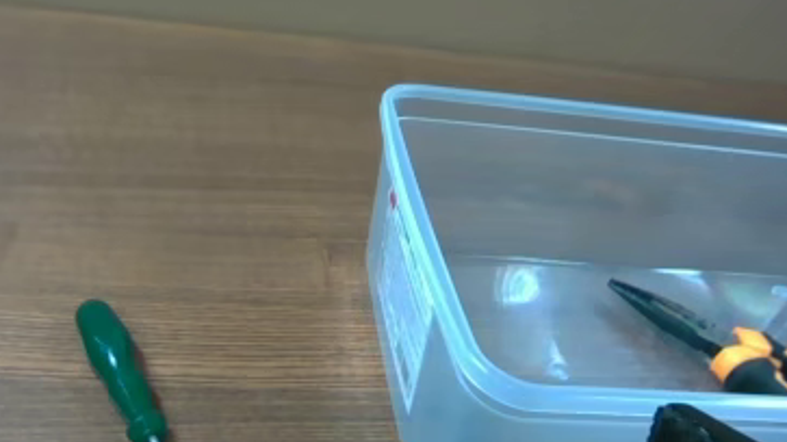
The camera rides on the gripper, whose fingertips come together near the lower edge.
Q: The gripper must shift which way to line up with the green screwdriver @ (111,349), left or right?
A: Left
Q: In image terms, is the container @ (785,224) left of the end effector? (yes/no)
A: No
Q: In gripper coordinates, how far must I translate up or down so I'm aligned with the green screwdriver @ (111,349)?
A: Down 11.2 cm
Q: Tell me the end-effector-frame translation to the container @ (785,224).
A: Right 26.7 cm, then down 12.1 cm, then forward 28.1 cm
